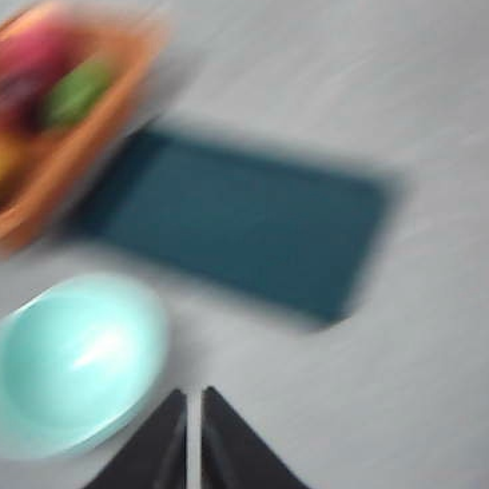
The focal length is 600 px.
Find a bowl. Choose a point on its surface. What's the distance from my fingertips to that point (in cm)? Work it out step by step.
Where the fingertips would meet: pixel (195, 408), depth ≈ 12.3 cm
Bowl: pixel (66, 368), depth ≈ 46.0 cm
Forward = object depth - fingertip depth = 46.0 - 12.3 = 33.7 cm
Right of the fingertips ≈ -9.6 cm
Down from the fingertips ≈ 5.0 cm
Distance = sqrt(forward^2 + right^2 + down^2) = sqrt(33.7^2 + (-9.6)^2 + 5.0^2) = 35.4 cm
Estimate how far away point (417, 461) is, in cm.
39.1
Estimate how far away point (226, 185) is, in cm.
55.3
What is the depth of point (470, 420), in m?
0.403
